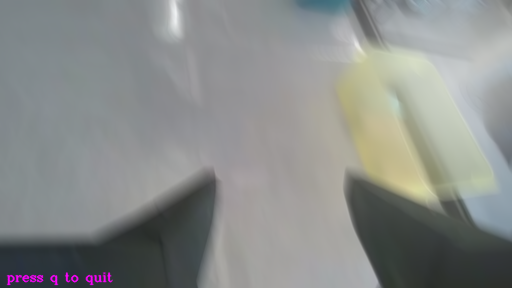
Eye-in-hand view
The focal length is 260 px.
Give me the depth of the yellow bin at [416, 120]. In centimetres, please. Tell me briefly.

About 36.7 cm from the camera.

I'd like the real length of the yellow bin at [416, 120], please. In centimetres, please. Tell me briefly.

Around 20.5 cm long.

